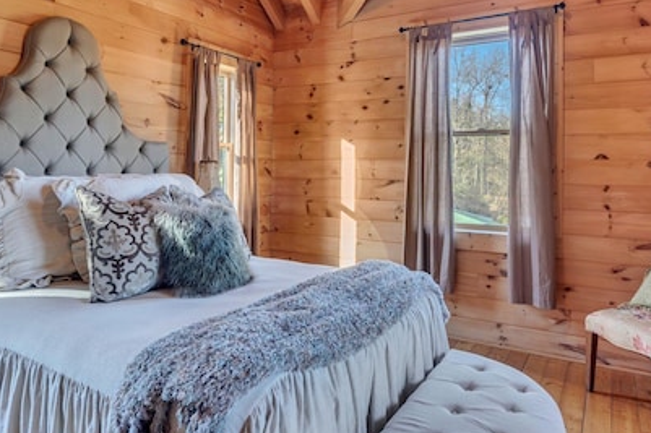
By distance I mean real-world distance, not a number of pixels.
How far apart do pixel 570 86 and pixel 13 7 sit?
328 centimetres

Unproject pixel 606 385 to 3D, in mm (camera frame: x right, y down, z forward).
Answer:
(1625, 964, 2809)

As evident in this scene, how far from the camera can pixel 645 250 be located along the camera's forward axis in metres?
2.87

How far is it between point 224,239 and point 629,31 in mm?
2725

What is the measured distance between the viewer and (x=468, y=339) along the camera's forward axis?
350cm

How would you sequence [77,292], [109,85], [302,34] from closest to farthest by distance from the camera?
[77,292] → [109,85] → [302,34]

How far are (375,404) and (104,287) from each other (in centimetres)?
106

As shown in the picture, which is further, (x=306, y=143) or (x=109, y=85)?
(x=306, y=143)

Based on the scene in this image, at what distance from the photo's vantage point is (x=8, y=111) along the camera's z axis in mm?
2292

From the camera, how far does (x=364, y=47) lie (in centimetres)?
374

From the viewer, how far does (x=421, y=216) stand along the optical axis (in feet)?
11.4

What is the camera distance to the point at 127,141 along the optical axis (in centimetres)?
288

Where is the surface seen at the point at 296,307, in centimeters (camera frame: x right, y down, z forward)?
(-10, 29, 158)

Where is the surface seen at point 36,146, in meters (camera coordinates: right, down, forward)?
(-1.48, -0.37, 2.40)

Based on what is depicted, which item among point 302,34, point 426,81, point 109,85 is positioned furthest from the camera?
point 302,34

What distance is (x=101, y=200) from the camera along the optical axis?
1.88m

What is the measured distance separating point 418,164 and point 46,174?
2368mm

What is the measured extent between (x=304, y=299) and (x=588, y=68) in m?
2.49

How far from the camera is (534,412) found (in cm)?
159

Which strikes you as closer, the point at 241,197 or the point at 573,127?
the point at 573,127

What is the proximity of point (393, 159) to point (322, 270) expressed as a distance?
164 cm

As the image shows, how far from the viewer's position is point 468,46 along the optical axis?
3.38 meters

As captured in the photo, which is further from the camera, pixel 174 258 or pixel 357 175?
pixel 357 175
